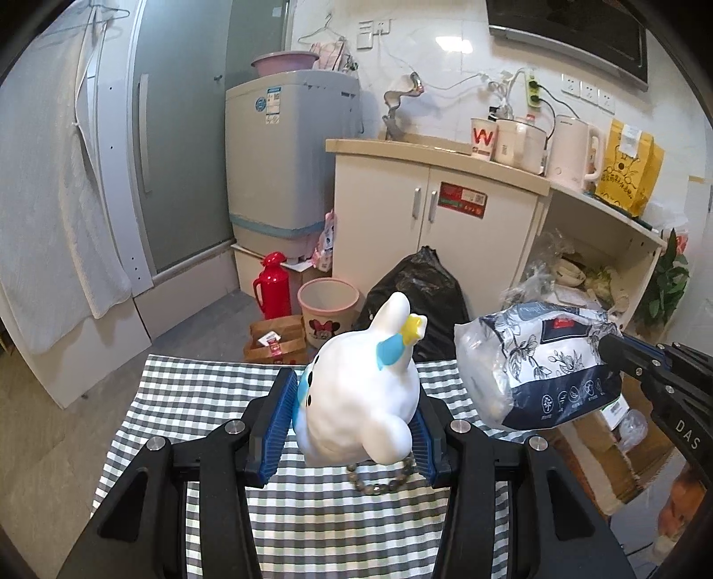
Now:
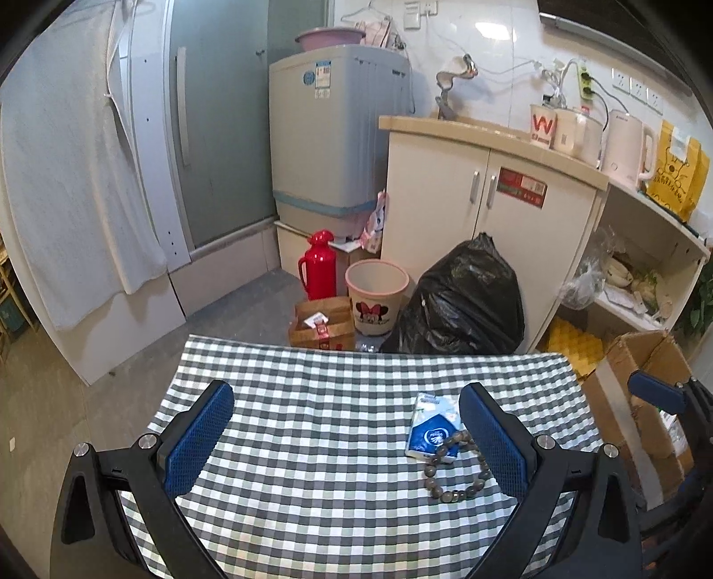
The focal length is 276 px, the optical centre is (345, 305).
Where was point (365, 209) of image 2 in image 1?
[316, 230]
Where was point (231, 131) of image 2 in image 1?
[189, 157]
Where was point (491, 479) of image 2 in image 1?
[414, 474]
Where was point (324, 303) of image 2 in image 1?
[277, 322]
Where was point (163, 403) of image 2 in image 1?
[128, 414]
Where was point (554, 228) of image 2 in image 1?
[496, 237]
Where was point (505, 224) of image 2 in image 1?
[447, 236]
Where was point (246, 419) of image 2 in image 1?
[196, 424]
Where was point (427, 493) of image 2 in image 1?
[350, 486]
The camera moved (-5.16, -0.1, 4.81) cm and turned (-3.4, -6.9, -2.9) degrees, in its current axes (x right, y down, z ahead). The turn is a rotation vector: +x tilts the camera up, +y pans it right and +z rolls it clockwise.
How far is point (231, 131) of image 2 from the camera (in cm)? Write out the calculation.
Match in image 1: (189, 157)
Lens distortion: too large to triangulate
Depth ≈ 91.5 cm
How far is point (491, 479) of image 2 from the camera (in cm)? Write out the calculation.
Match in image 1: (414, 474)
Lens distortion: too large to triangulate
Depth ≈ 21.3 cm
